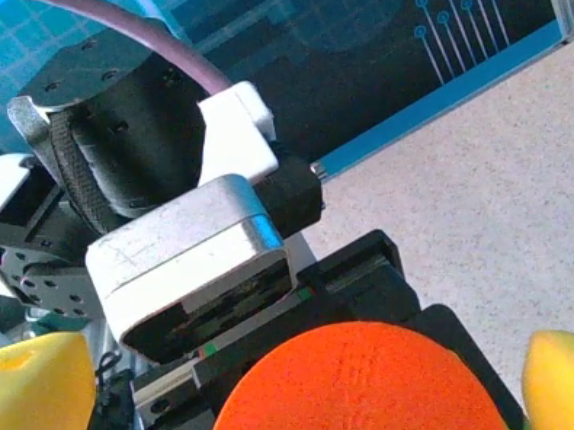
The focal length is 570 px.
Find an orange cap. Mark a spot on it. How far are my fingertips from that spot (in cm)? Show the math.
Where the fingertips would meet: pixel (307, 360), depth ≈ 9.3 cm
Orange cap: pixel (356, 406), depth ≈ 9.4 cm
Forward = object depth - fingertip depth = 9.4 - 9.3 = 0.1 cm
Right of the fingertips ≈ 0.8 cm
Down from the fingertips ≈ 0.8 cm
Straight-line distance = √(forward² + right² + down²) = √(0.1² + 0.8² + 0.8²) = 1.1 cm
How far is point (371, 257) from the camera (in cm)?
19.5
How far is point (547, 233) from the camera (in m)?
0.557
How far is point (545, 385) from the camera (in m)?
0.086
